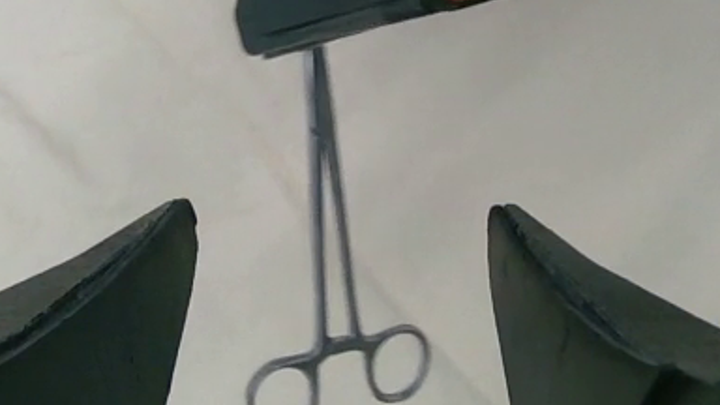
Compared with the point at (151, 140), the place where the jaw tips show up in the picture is lower.
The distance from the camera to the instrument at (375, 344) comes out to 418 mm.
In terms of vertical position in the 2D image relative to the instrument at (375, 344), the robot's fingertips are further up.
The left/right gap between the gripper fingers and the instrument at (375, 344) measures 7 mm to the right.
